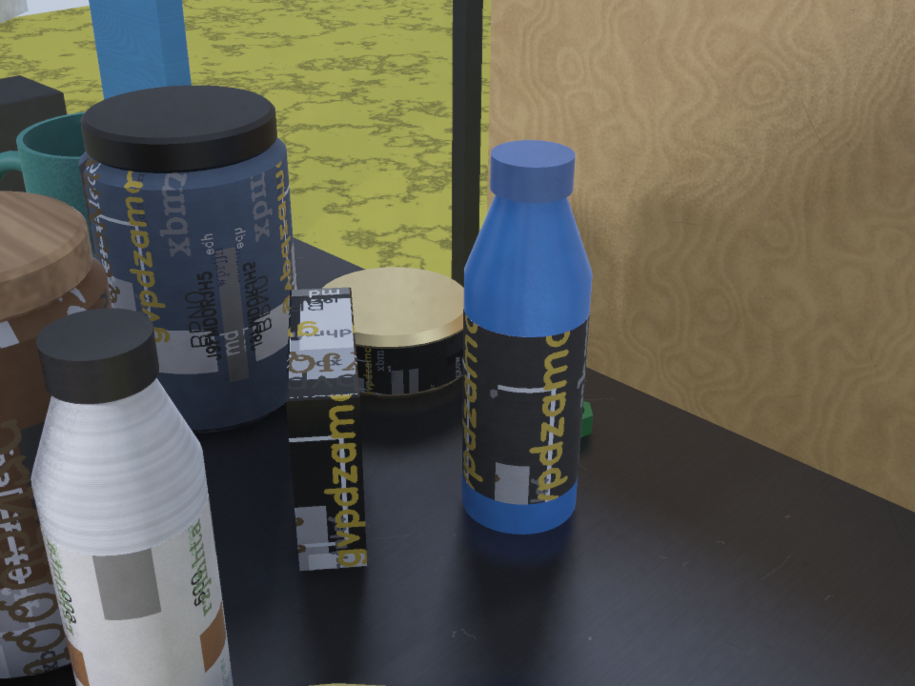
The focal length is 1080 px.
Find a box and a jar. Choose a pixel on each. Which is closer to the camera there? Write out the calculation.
Box: pixel (325, 430), depth ≈ 38.2 cm
Jar: pixel (197, 240), depth ≈ 44.5 cm
Depths: 38.2 < 44.5
Closer to the camera: box
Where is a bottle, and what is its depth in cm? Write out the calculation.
Position in the image: (126, 511)
Edge pixels: (38, 514), (207, 491)
Apparent size = √((207 − 38)² + (514 − 491)²) = 171 px
Physical size ≈ 4.6 cm
Distance from the camera = focal length × physical size / apparent size = 1080 × 4.6 / 171 = 29.1 cm
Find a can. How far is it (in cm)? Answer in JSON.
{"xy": [405, 331], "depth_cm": 51.0}
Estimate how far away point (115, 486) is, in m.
0.29
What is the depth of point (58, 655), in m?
0.36
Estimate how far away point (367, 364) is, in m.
0.51
